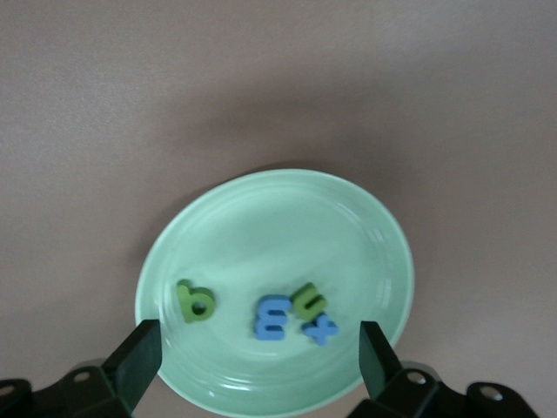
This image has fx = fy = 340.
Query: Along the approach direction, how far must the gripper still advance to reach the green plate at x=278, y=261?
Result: roughly 94 mm
